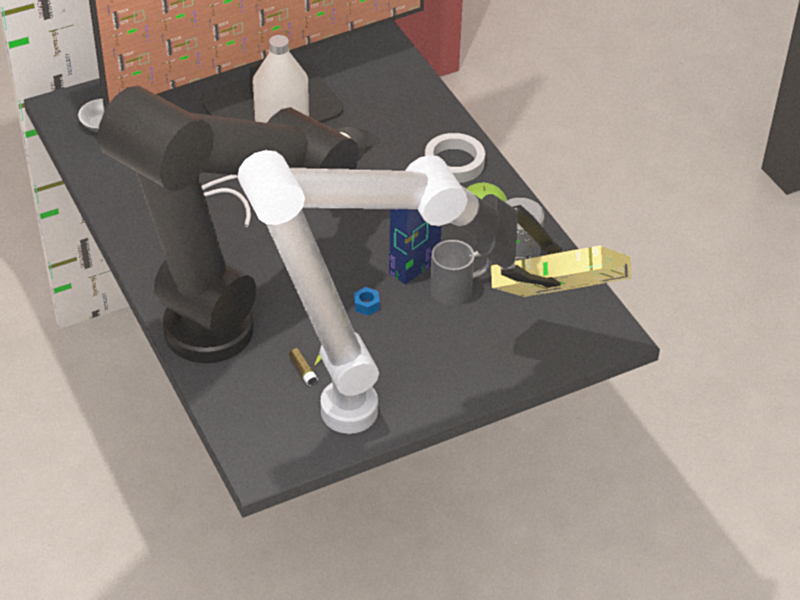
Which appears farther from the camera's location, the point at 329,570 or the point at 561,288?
the point at 329,570

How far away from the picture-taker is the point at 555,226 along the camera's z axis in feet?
9.355

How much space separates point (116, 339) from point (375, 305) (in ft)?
3.103

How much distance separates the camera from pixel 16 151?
3866mm

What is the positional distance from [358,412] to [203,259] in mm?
320

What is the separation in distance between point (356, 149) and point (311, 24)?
1.671ft

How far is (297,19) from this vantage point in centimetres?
294.7

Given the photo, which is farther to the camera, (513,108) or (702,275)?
(513,108)

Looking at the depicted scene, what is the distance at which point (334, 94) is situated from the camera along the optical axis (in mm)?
3070

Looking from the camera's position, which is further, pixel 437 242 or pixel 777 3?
pixel 777 3

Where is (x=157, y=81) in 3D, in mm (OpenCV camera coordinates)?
(-410, -369, 2877)

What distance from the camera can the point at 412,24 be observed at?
392.0 cm

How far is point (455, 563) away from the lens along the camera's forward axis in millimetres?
3100

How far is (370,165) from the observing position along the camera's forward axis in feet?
9.679

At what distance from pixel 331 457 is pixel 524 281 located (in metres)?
0.384

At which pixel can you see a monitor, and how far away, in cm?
(223, 44), 289.8 cm

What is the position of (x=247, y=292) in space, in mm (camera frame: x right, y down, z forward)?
(-232, -11, 2593)

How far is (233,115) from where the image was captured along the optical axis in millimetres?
3021
